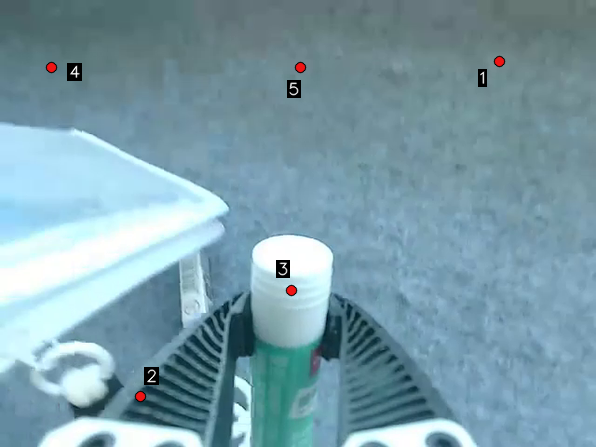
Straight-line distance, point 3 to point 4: 507 millimeters.
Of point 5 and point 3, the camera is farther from point 5.
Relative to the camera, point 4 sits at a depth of 478 millimeters.
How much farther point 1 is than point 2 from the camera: 262 millimeters.
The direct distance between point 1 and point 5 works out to 172 millimeters.
